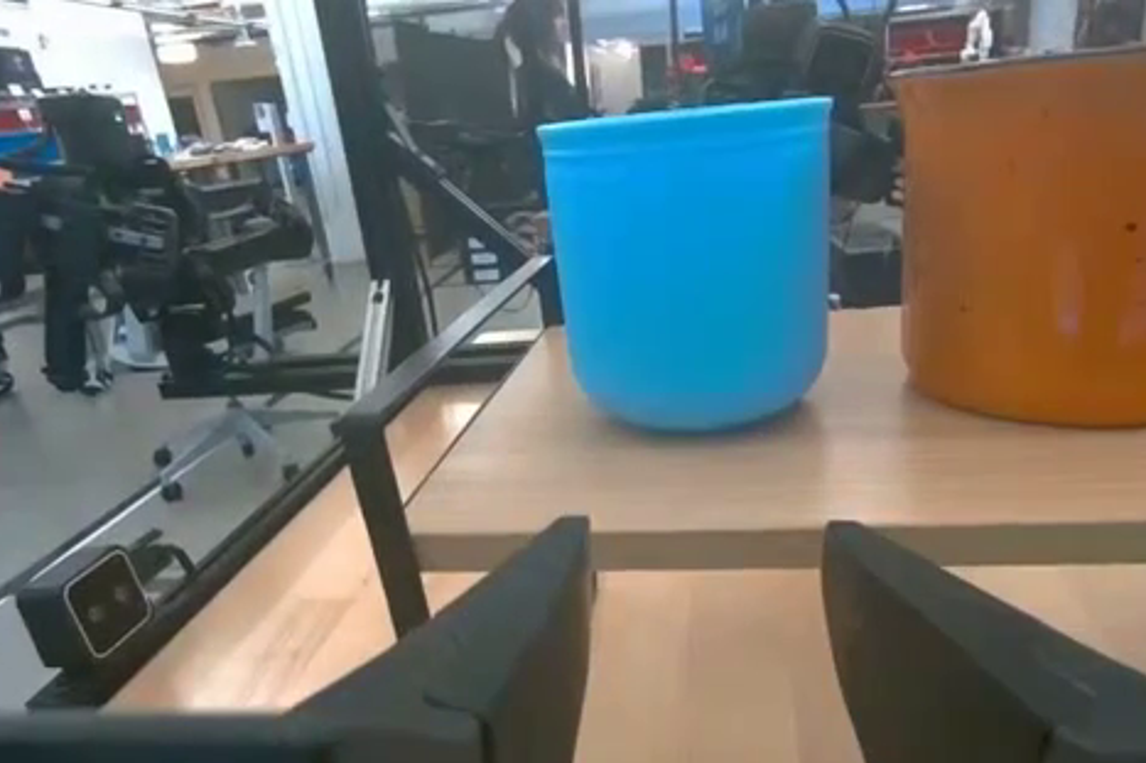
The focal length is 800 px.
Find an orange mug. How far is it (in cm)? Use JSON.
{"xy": [1103, 163], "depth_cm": 19.2}
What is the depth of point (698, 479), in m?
0.219
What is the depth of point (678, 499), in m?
0.211
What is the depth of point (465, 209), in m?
0.724
